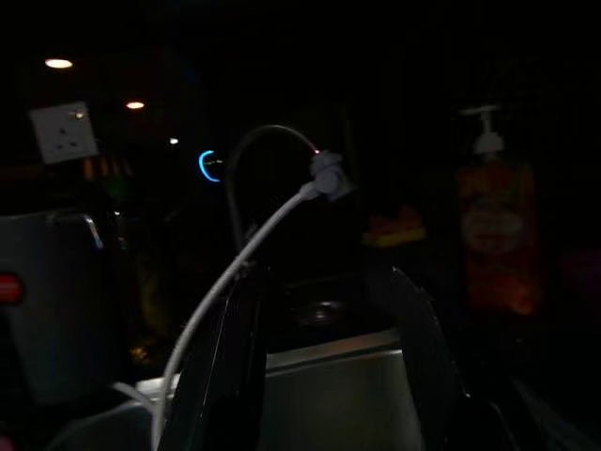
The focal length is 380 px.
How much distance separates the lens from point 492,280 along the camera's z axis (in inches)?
18.55

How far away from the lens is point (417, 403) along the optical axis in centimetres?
8.2

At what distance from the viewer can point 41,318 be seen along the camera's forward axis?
16.98 inches

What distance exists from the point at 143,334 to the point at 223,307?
48.9 centimetres

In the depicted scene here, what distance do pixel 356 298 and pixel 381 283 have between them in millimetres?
74

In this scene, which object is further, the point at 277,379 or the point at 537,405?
the point at 277,379

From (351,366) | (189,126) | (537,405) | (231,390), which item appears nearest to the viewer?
(231,390)

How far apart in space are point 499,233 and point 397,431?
285mm

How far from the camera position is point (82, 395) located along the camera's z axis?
45.6cm

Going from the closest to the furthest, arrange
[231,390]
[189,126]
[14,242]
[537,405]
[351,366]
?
[231,390] → [537,405] → [14,242] → [351,366] → [189,126]

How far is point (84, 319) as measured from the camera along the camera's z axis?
454 mm

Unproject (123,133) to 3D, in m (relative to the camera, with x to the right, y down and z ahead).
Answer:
(-0.265, -0.127, 0.561)

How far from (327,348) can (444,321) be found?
45.7 centimetres

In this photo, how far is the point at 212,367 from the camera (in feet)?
0.221

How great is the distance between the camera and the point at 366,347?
50.3 cm

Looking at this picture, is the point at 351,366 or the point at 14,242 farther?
the point at 351,366

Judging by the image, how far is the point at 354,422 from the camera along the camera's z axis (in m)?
0.483

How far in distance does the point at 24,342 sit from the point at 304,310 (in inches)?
14.20

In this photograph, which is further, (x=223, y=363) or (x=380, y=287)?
(x=380, y=287)

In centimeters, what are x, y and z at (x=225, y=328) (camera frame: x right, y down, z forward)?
(-1.5, 2.2, 7.5)

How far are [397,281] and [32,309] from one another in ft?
1.571

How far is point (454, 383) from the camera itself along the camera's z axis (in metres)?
0.067

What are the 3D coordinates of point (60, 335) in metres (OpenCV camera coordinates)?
(-0.283, 0.139, 0.439)
